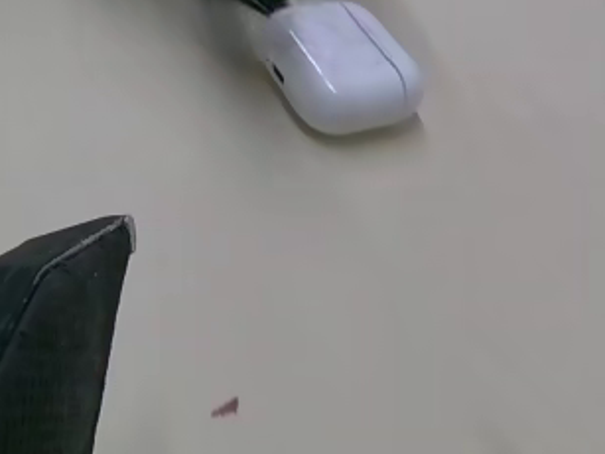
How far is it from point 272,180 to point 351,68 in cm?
4.5

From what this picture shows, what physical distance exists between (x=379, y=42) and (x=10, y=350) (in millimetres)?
186

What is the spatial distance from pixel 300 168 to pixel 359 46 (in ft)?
0.15

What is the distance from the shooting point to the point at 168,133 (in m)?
0.21

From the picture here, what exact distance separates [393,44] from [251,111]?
0.05 metres

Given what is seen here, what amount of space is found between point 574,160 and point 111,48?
149mm

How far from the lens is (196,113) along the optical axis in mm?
219

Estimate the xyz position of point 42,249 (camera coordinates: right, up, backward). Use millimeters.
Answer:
(-28, -2, -84)

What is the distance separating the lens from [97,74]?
0.720ft

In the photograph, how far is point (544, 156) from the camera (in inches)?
9.53

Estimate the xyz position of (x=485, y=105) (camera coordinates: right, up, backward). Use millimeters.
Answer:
(61, 40, -251)

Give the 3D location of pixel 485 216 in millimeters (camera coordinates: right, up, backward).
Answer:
(52, 3, -219)

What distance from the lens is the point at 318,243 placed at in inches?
7.84

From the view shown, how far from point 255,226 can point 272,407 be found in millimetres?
49

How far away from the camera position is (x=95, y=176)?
0.20 m

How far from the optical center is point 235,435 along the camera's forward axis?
0.16m

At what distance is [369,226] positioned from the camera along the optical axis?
0.21 m

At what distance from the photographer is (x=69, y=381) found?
0.08 meters
